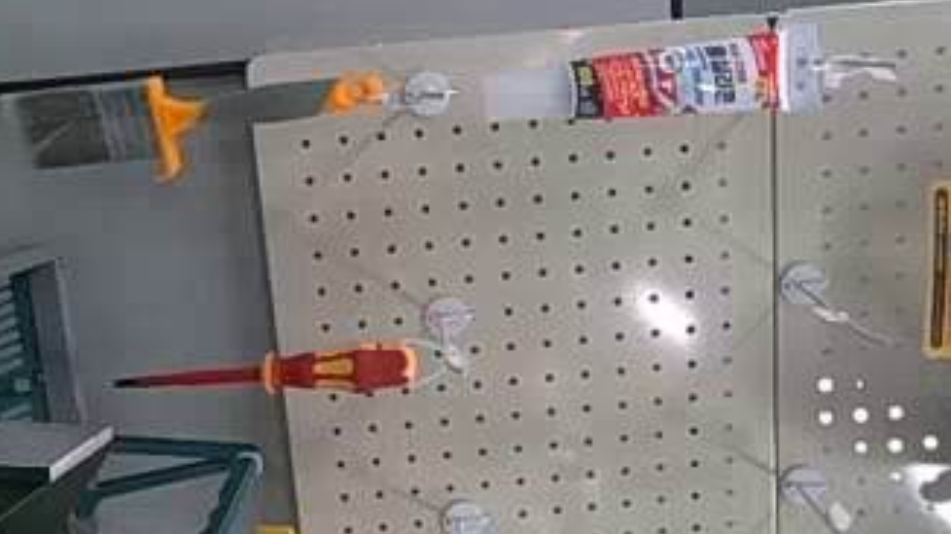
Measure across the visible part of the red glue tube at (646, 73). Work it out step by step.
True size ≈ 21.1 cm
Edges: (485, 81), (823, 66)
Size in the image = √((823 − 485)² + (81 − 66)²) = 338 px
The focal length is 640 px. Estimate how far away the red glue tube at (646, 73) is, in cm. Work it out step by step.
Depth = focal length × true size ÷ size in the image = 640 × 21.1 ÷ 338 = 40.0 cm
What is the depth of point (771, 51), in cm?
38.2
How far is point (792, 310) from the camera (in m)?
0.502
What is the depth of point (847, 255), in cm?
49.7
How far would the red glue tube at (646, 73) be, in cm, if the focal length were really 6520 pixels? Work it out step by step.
Depth = focal length × true size ÷ size in the image = 6520 × 21.1 ÷ 338 = 407.0 cm
